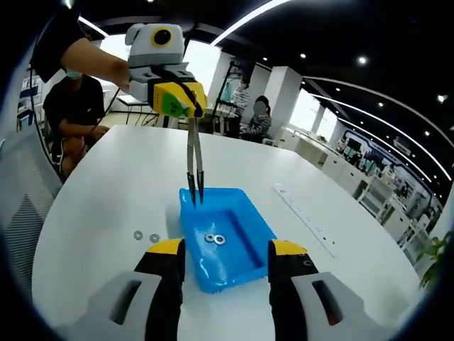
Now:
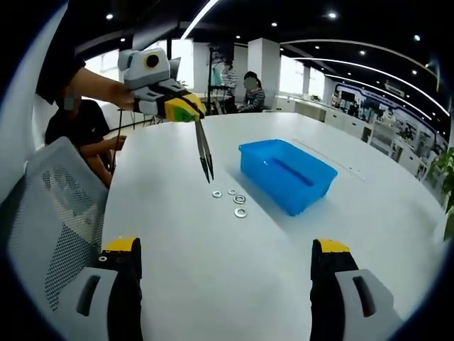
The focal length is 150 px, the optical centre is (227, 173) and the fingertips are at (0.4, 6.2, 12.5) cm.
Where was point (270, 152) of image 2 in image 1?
[227, 202]
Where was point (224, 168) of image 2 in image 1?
[164, 208]
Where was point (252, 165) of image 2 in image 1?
[187, 219]
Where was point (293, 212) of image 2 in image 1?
[207, 290]
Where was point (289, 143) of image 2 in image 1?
[248, 199]
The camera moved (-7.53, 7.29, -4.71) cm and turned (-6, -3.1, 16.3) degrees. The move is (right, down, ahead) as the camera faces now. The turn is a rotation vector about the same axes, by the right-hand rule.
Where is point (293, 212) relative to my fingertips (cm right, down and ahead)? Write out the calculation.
Match in image 1: (207, 290)
Lens distortion: too large to triangulate
Depth by eye: about 20.1 cm
Right of the camera: about 9.6 cm
Down from the camera: about 5.8 cm
Offset = (right, down, depth) - fingertips = (9.6, 5.8, 20.1) - (0.4, 6.2, 12.5) = (9.2, -0.4, 7.6) cm
Would the fingertips close on that exact spot? no
